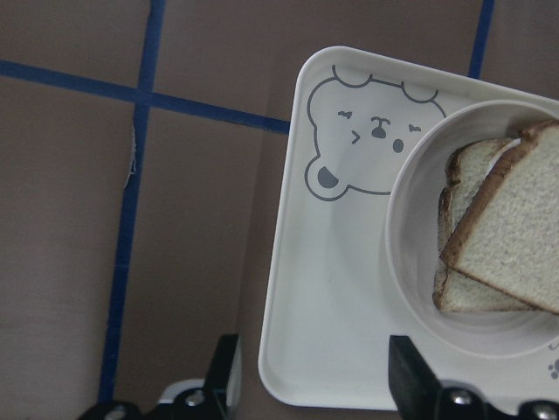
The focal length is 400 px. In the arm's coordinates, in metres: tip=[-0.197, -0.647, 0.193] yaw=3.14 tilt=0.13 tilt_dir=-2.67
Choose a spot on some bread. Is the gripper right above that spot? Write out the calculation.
Bread: at (503, 244)
Where the gripper would land: (277, 279)
Offset right in the image ≈ 0.154 m
Offset up in the image ≈ 0.027 m
Image right, in the arm's axes = (cos(yaw), sin(yaw)) = (cos(3.14), sin(3.14)) = (-1.000, 0.002)
Image up, in the arm's axes = (-sin(yaw), cos(yaw)) = (-0.002, -1.000)
Move = offset right · image right + offset up · image up = 0.154 · (-1.000, 0.002) + 0.027 · (-0.002, -1.000) = (-0.154, -0.027) m
New position = tip + move = (-0.197, -0.647) + (-0.154, -0.027) = (-0.351, -0.674) m
Distance to move = √((-0.154)² + (-0.027)²) = 0.156 m
Lined up (within 0.02 m)? 0.156 ≥ 0.02, so no
